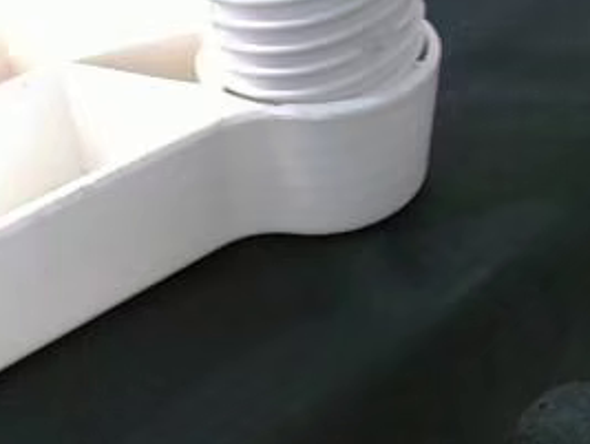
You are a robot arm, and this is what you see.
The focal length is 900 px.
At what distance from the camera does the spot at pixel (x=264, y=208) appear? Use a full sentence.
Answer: Looking through the camera, the spot at pixel (x=264, y=208) is about 24.4 centimeters away.
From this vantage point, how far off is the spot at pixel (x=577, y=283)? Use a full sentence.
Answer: As far as I can tell, the spot at pixel (x=577, y=283) is 24.3 centimeters from the camera.
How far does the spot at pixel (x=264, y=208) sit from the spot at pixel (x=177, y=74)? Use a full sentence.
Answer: Measured in 3D, the distance from the spot at pixel (x=177, y=74) to the spot at pixel (x=264, y=208) is 5.6 centimeters.
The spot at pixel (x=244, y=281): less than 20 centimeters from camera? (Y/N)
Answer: N
